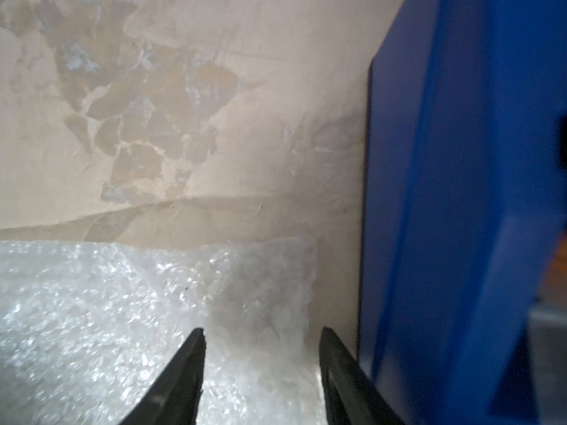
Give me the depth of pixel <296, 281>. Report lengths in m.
0.112 meters.

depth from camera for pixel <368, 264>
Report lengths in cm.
9.9 centimeters.

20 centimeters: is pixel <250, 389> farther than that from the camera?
No.

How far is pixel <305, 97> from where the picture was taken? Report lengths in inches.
4.4 inches.

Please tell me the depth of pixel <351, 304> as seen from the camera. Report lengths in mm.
110 millimeters.

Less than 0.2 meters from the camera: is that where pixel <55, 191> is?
Yes.

